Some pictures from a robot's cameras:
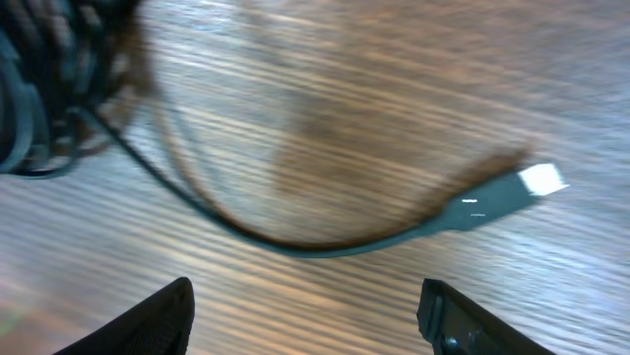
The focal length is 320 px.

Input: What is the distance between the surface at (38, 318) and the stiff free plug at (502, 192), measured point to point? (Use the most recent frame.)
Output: 10.8 inches or so.
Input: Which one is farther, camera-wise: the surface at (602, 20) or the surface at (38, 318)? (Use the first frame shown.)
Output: The surface at (38, 318) is more distant.
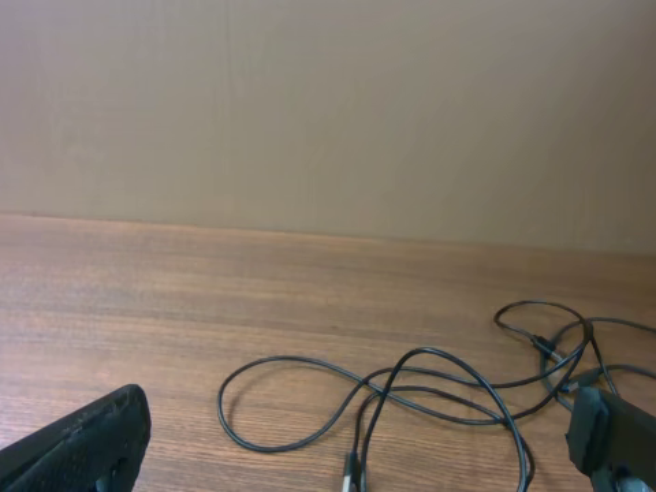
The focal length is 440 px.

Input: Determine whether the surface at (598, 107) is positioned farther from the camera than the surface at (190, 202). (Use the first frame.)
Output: nope
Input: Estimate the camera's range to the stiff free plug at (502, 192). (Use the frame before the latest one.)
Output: 3.7 inches.
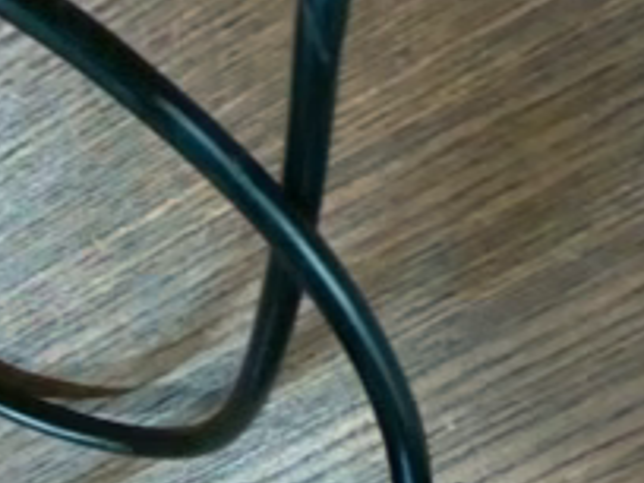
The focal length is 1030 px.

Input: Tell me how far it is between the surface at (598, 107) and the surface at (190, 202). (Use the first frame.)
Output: Roughly 5.3 inches.
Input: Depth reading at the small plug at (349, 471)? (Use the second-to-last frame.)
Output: Somewhere near 11.5 inches.
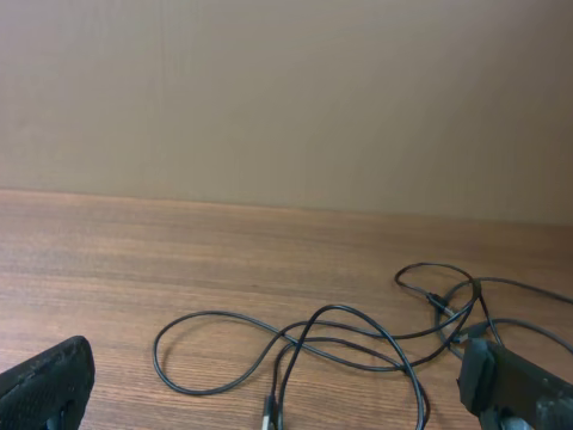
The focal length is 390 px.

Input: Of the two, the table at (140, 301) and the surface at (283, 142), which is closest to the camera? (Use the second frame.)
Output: Closer: the table at (140, 301)
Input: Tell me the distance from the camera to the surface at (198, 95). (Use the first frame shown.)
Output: Roughly 4.1 inches.
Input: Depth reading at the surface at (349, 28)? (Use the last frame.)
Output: 20.3 inches from the camera.
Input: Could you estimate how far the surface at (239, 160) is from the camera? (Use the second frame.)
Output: The camera is 24.2 inches from the surface at (239, 160).
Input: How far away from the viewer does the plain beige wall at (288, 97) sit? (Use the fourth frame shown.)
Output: It's 22.1 inches away.
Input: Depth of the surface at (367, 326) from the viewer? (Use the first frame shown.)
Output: 5.6 inches from the camera.
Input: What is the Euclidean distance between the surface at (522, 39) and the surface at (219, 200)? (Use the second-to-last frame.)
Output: Best guess: 1.5 inches.
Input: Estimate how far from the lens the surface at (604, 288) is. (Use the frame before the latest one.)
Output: It's about 4.6 inches away.
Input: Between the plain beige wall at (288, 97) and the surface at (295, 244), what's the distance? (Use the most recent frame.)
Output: About 8.4 inches, straight-line.
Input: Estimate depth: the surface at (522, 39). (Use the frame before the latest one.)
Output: About 4.1 inches from the camera.
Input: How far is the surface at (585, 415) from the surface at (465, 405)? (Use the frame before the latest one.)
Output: I'd say 0.6 inches.
